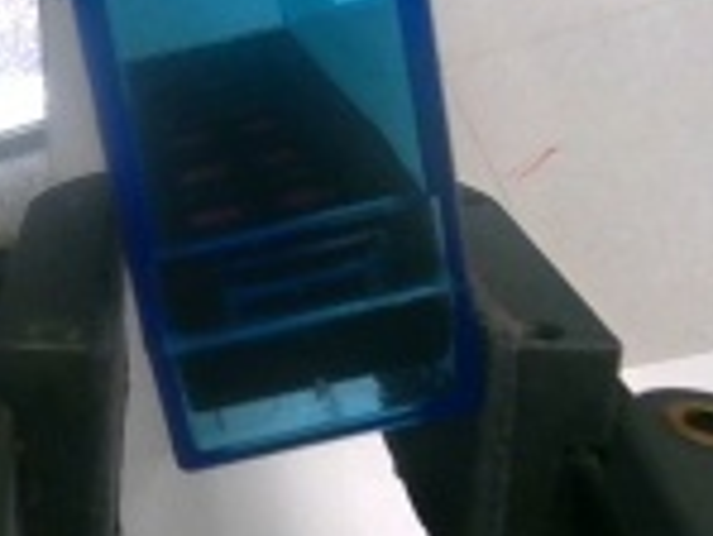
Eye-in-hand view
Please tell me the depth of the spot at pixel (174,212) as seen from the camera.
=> Approximately 3.1 inches
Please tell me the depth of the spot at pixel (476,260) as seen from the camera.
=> Approximately 3.5 inches
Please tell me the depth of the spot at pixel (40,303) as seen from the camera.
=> Approximately 3.1 inches
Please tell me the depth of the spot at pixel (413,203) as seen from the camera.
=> Approximately 3.1 inches
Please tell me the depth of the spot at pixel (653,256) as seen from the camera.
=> Approximately 8.9 inches
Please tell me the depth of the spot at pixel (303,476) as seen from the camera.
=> Approximately 8.0 inches
